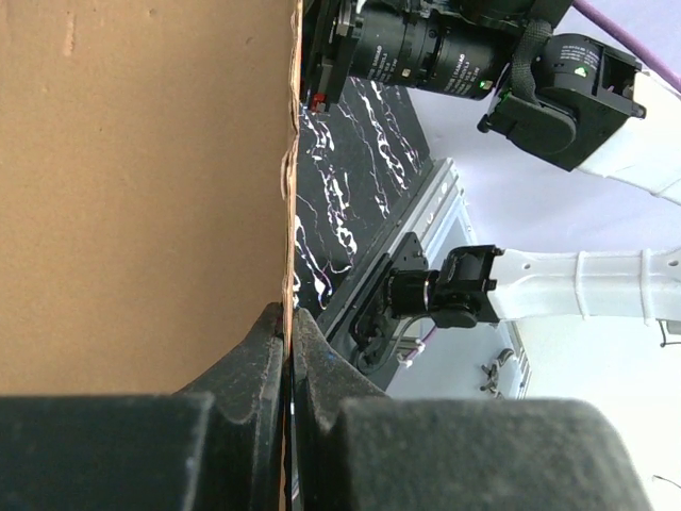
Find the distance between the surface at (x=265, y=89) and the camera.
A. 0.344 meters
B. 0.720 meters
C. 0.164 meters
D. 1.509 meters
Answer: C
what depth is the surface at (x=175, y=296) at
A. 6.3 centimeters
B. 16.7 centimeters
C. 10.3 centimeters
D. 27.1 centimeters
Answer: B
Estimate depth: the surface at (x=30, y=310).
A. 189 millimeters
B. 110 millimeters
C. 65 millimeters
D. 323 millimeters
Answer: A
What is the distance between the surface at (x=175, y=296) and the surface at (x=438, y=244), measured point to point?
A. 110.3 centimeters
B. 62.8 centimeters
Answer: B
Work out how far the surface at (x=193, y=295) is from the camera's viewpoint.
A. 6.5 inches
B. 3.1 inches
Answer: A
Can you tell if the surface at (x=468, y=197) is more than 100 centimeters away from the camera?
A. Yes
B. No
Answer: B
